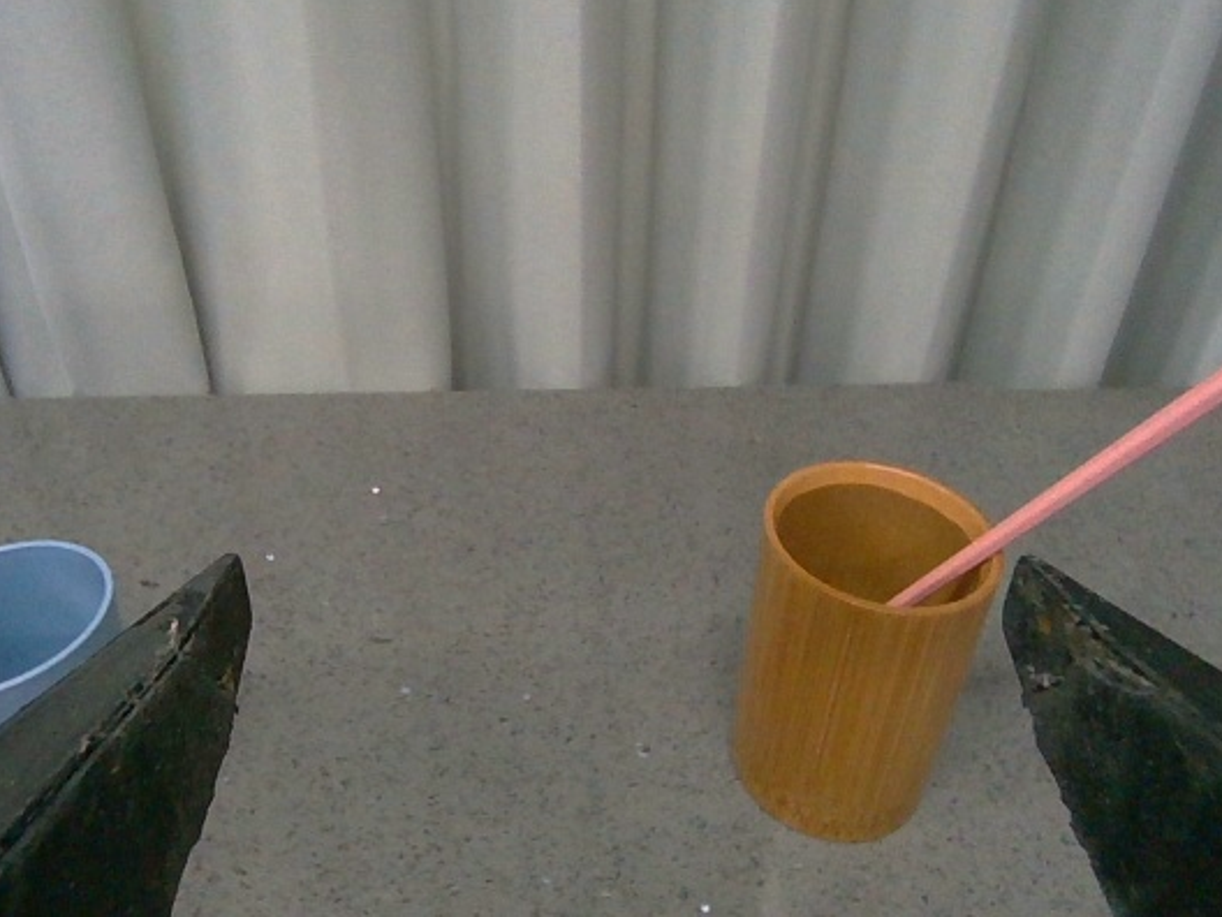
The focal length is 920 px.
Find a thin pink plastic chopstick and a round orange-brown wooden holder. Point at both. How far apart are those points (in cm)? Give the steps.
Thin pink plastic chopstick: at (1077, 482), depth ≈ 30.0 cm
Round orange-brown wooden holder: at (857, 698), depth ≈ 32.5 cm
Difference in the image plane ≈ 10.2 cm
Depth difference = 32.5 - 30.0 = 2.5 cm
Total distance = √(difference in the image plane² + depth difference²) = √(10.2² + 2.5²) = 10.5 cm
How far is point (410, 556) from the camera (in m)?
0.509
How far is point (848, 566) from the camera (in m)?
0.384
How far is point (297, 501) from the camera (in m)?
0.551
